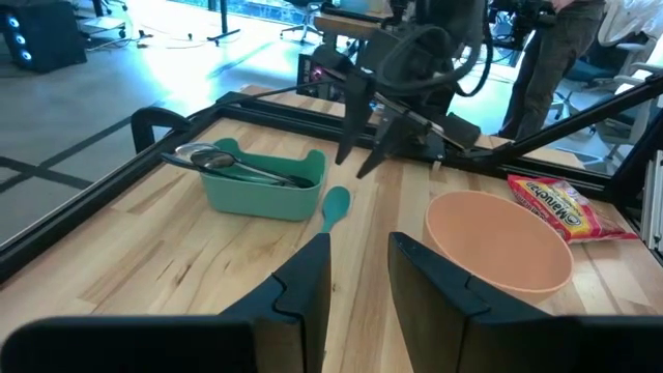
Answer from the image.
[request] how far away is the surface at (366, 79) from the camera in this shot
Tell me briefly.
[reply] Depth: 32.1 centimetres.
[request] At what distance from the camera does the surface at (309, 335) appear? Answer in a sentence.
[reply] That's 6.2 centimetres.
[request] More than 30 centimetres between the camera and the surface at (587, 294)? (yes/no)
[reply] Yes
[request] which is deeper the surface at (524, 273) or the surface at (395, 226)
Answer in a sentence.
[reply] The surface at (395, 226) is the more distant one.
